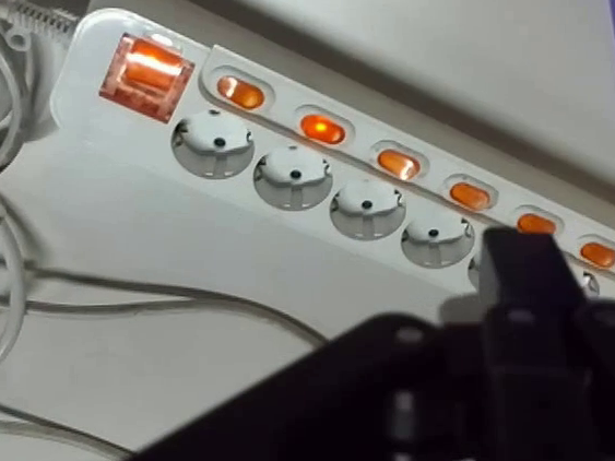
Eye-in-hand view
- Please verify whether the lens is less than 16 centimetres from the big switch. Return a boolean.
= False
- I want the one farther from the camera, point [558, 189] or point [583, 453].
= point [558, 189]
